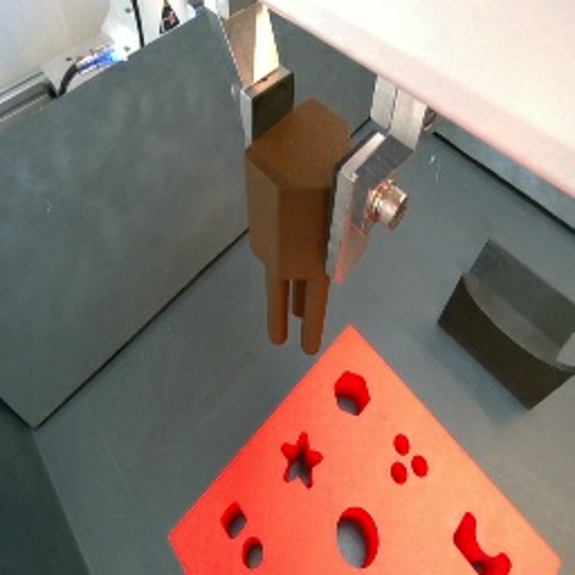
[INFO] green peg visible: No
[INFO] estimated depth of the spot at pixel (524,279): 0.423m
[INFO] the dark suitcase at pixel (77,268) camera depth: No dark suitcase in this image
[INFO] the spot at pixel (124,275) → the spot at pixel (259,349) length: 0.172m
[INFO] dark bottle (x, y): Not in frame
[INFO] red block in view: Yes
